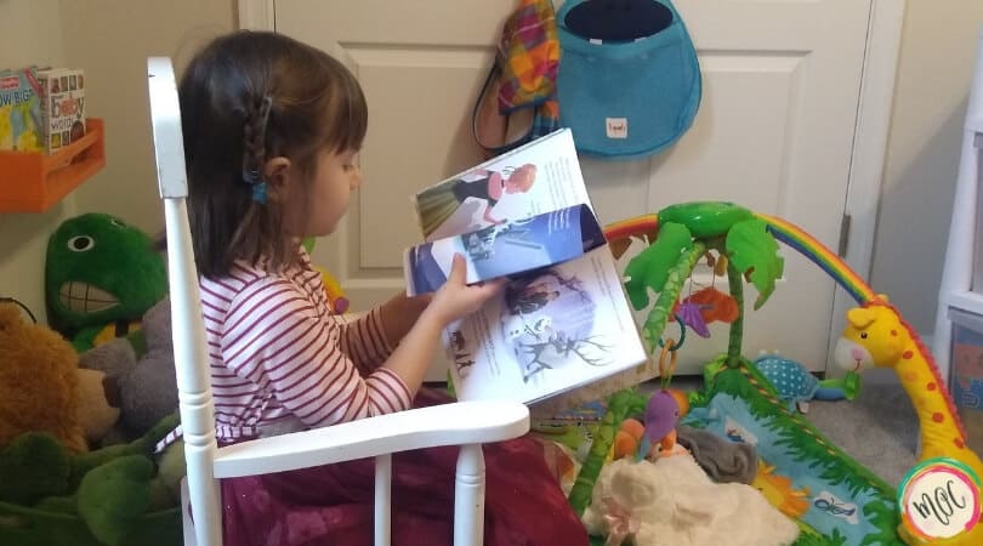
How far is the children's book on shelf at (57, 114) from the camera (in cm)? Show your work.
Edges: (58, 68), (67, 145)
Actual size ≈ 11.5 cm
Apparent size = √((67 − 58)² + (145 − 68)²) = 78 px
Focal length ≈ 950 px
Distance from the camera = focal length × actual size ÷ apparent size = 950 × 11.5 ÷ 78 = 140.1 cm
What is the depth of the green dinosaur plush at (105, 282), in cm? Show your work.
Edges: (90, 212), (90, 349)
Actual size ≈ 22.5 cm
Apparent size = 349 − 212 = 137 px
Distance from the camera = focal length × actual size ÷ apparent size = 950 × 22.5 ÷ 137 = 156.0 cm
